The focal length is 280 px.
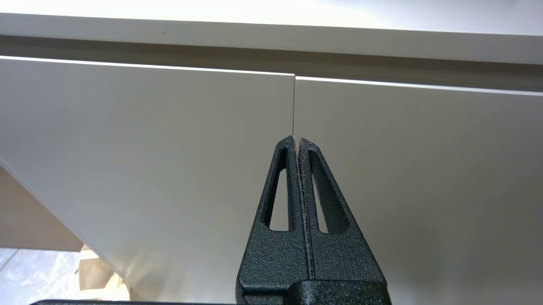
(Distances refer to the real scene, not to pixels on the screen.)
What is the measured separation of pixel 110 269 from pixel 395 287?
2.698ft

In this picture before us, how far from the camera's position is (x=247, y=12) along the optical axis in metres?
0.271

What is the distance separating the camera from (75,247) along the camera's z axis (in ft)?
3.506

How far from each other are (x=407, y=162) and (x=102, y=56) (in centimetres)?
36.8

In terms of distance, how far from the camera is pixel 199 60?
0.294 meters

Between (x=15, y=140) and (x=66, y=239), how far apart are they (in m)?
0.774

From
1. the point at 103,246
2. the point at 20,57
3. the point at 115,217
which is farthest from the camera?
the point at 103,246

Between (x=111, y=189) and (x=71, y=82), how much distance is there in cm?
21.8

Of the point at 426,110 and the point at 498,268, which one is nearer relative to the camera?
the point at 426,110

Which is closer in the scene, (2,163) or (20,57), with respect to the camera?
(20,57)

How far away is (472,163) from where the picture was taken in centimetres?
31.7

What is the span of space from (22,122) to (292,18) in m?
0.409

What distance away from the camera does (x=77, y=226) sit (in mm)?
622

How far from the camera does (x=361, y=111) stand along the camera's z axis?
29.6cm

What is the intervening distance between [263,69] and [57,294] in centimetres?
116.4

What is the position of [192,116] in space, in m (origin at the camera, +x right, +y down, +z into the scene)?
(-0.095, -0.044, 0.340)

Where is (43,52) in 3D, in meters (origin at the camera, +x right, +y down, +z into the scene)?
(-0.259, -0.113, 0.320)

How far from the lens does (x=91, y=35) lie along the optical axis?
292mm

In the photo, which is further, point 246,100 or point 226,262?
point 226,262

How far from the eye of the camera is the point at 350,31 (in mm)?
246

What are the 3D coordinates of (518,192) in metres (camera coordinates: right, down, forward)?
(0.300, 0.049, 0.334)

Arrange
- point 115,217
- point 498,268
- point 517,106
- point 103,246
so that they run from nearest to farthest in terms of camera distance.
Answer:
point 517,106 → point 498,268 → point 115,217 → point 103,246

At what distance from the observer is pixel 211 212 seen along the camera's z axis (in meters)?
0.486
